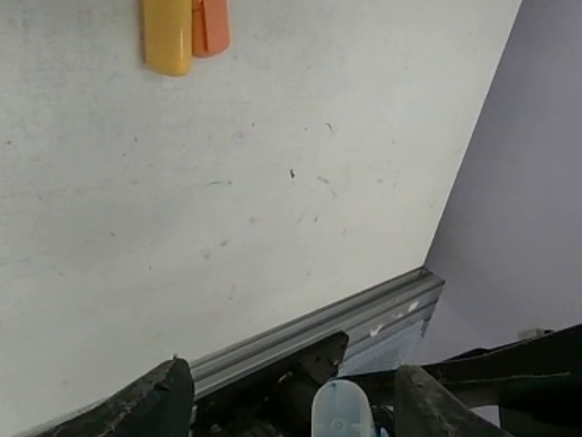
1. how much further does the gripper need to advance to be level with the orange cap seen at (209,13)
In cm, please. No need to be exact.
23 centimeters
